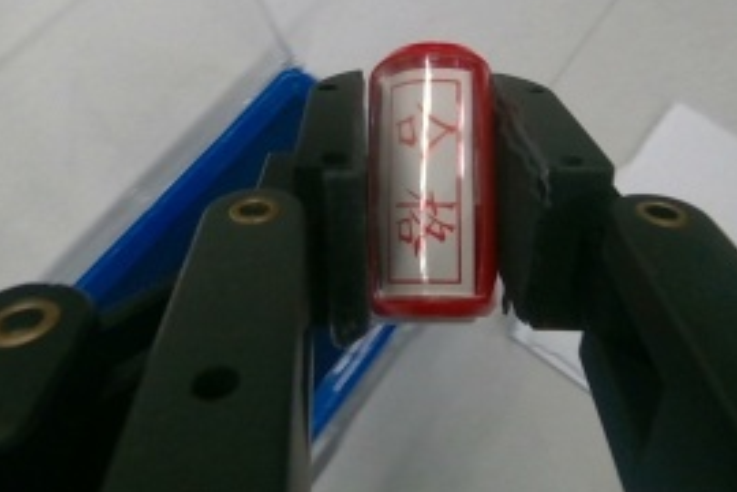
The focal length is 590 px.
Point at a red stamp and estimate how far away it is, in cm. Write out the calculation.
Location: (429, 187)
Opposite edges: (432, 45), (432, 318)
Size in the image = 318 - 45 = 273 px
Real size ≈ 4.8 cm
Distance = focal length × real size / size in the image = 590 × 4.8 / 273 = 10.4 cm
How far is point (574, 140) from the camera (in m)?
0.089
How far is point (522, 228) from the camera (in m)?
0.090
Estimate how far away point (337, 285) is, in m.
0.089
